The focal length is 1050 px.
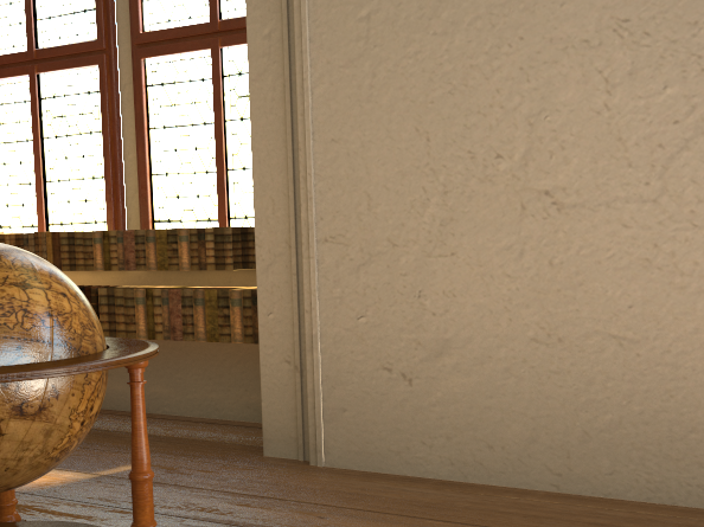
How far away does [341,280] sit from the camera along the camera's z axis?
607 centimetres

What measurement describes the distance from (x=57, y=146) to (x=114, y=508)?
4171 millimetres

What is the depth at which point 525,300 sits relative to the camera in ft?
17.8

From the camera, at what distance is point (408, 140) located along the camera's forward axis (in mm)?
5789

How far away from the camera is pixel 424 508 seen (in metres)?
5.16

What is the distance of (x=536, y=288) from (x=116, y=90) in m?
4.30

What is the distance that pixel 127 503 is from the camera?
550cm

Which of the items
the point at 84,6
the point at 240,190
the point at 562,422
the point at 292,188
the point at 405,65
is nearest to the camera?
the point at 562,422

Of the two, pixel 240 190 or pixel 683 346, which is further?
pixel 240 190

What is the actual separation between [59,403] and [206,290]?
11.6ft

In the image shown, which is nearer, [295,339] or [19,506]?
[19,506]

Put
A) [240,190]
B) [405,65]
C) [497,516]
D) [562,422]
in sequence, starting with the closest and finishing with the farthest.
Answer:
[497,516] < [562,422] < [405,65] < [240,190]

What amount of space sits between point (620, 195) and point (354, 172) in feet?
5.16

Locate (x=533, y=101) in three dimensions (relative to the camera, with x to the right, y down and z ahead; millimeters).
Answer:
(928, -826, 5370)

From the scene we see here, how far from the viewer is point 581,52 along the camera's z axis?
5.22 metres

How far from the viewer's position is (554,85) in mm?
5303

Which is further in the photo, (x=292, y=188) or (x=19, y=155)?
(x=19, y=155)

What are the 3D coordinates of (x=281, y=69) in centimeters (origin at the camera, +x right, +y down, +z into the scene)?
(-41, -115, 636)

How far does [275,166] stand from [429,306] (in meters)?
1.37

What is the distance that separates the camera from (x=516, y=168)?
214 inches

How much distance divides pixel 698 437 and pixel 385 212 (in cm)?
209

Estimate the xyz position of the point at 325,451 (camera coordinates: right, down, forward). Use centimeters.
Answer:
(-16, 112, 619)

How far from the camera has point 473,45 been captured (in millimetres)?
5548
